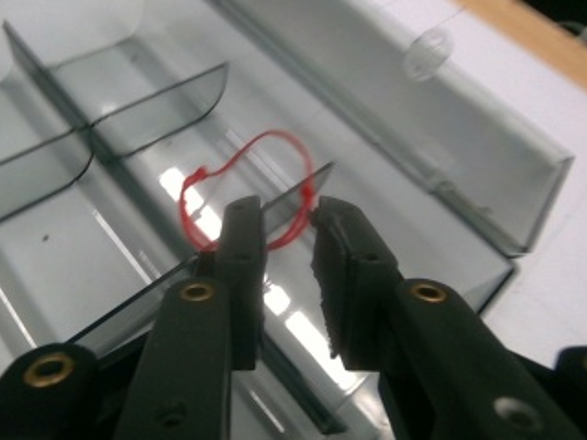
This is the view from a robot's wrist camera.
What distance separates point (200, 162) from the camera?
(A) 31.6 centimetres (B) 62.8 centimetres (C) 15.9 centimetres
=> (C)
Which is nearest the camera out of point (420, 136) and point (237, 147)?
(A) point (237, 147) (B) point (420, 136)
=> (A)
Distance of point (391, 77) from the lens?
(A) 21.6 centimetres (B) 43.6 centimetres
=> (A)
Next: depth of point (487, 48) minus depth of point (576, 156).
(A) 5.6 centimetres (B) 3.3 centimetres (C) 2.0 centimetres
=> (B)
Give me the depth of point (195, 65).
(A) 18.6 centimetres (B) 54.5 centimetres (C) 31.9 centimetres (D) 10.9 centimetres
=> (A)
